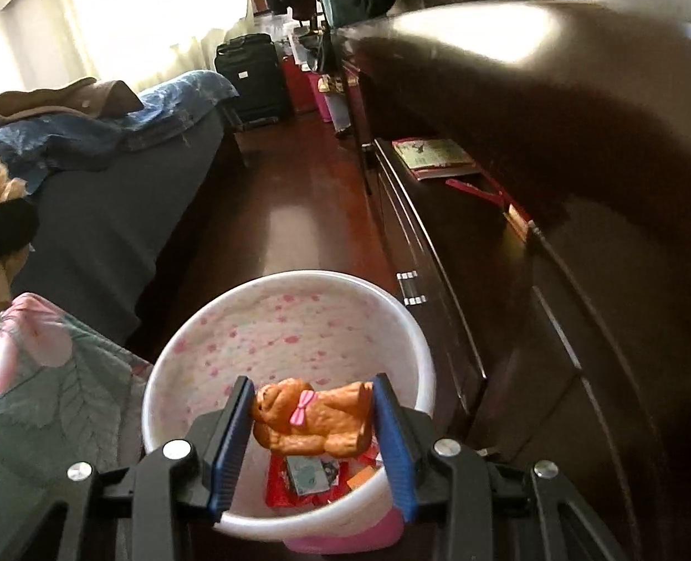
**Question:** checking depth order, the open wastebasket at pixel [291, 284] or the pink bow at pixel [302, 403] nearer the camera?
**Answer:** the pink bow

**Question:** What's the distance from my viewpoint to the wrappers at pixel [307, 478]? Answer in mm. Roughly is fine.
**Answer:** 364 millimeters

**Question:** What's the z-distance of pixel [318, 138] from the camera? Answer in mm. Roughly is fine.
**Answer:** 1891 millimeters

